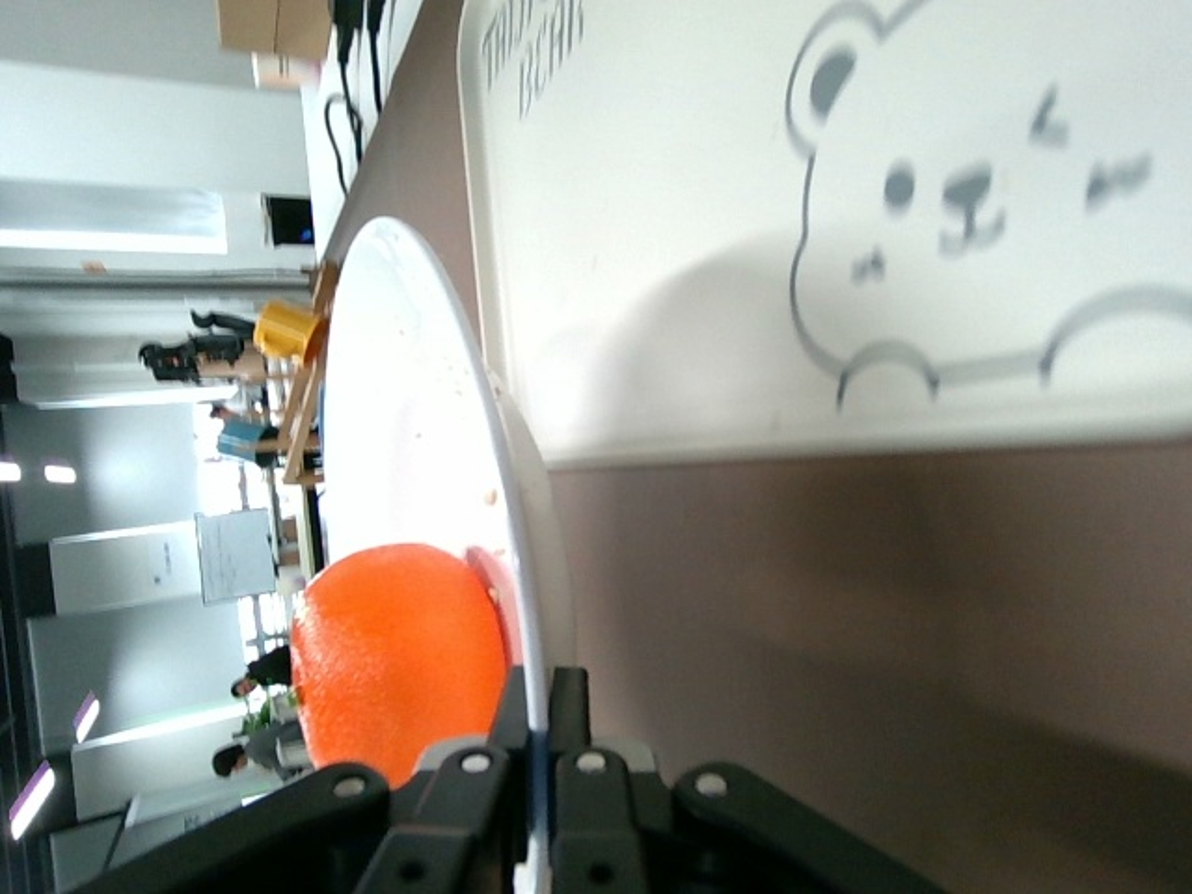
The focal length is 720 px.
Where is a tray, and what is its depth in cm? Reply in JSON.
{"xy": [837, 185], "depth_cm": 18.6}
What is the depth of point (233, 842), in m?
0.10
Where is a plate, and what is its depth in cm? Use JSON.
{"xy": [419, 524], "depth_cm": 28.9}
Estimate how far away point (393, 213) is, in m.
0.66
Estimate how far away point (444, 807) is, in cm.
10.6
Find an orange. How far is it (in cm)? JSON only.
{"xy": [401, 654], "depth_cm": 19.7}
